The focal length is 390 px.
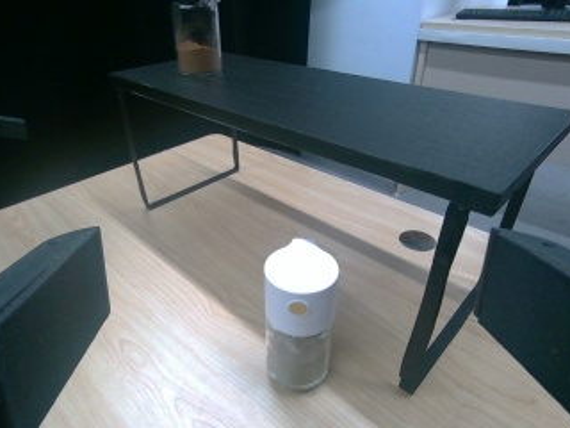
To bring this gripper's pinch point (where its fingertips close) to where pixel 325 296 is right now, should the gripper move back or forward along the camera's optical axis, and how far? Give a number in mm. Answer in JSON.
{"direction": "forward", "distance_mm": 225}

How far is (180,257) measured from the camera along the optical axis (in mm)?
608

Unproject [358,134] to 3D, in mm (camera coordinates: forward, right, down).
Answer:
(350, 65, -71)

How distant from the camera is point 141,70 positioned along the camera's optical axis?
605mm

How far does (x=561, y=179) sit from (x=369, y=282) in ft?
6.81

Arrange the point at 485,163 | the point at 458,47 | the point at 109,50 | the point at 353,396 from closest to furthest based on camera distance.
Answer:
the point at 485,163 < the point at 353,396 < the point at 109,50 < the point at 458,47

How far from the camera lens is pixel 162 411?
0.38m

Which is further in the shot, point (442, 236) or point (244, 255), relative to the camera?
point (244, 255)

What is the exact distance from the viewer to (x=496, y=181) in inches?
10.75

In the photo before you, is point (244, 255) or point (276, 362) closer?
point (276, 362)

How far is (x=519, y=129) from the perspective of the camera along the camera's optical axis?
354 mm

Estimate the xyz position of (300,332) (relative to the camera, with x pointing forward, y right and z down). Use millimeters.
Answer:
(355, 13, 108)

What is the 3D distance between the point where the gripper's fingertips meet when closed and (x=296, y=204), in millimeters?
647

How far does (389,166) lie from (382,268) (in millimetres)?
307

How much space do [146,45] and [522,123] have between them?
1.07 metres

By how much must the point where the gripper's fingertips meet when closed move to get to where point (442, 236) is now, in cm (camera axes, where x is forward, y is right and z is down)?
(20.0, 12.2, 1.1)

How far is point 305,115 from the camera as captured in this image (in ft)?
1.30

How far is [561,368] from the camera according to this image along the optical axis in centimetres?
7.6

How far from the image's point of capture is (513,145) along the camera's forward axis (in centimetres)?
32.3

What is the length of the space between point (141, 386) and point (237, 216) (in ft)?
1.19

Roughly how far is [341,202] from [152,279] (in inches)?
15.05

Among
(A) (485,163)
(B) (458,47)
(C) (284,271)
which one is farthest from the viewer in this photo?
(B) (458,47)

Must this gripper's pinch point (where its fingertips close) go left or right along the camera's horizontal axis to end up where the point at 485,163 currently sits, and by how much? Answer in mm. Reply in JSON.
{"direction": "right", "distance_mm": 147}

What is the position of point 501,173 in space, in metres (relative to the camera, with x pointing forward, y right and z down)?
(0.281, 0.150, -0.028)

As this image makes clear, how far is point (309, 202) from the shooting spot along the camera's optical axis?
76.3cm

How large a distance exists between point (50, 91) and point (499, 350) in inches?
43.21

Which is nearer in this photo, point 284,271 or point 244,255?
point 284,271
